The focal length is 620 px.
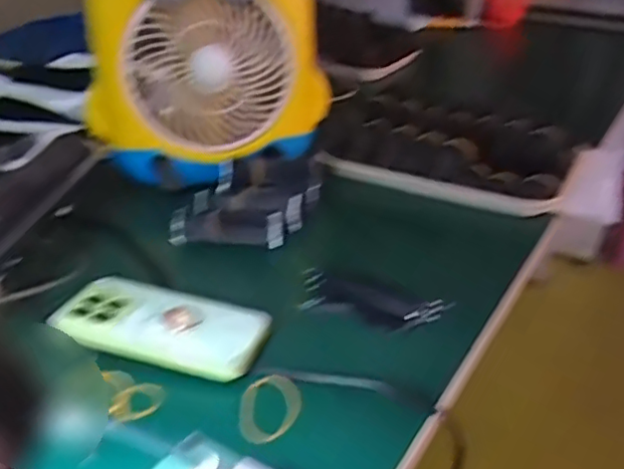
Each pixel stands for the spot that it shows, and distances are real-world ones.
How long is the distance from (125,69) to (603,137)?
220.8cm

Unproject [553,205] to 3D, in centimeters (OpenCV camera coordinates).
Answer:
(25.9, -3.1, 67.0)

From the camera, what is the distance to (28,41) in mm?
1197

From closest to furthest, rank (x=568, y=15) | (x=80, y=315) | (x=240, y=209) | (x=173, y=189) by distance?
(x=80, y=315), (x=240, y=209), (x=173, y=189), (x=568, y=15)

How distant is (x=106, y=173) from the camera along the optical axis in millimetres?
732

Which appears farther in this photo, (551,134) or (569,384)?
(569,384)

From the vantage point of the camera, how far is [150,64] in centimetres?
65.1

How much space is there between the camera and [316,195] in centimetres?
66.8

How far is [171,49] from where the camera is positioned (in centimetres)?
64.6

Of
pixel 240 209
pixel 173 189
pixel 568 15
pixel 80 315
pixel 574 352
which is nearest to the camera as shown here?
pixel 80 315

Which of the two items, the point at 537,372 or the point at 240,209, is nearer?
the point at 240,209

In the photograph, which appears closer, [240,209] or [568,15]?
[240,209]

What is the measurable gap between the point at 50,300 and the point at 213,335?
19.0cm

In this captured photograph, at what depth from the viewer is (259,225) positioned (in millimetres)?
620

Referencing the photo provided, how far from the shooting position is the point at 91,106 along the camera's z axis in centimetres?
67.4

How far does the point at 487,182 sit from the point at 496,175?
0.067 ft

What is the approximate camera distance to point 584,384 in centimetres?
145.6

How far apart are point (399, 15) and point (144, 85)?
3.079ft

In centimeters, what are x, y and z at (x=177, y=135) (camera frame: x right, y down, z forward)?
(-15.1, -11.1, 68.8)

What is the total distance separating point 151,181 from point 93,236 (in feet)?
0.359

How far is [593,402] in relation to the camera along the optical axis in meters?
1.469

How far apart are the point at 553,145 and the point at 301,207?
341mm

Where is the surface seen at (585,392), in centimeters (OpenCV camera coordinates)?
(64.1, 37.0, 146.2)
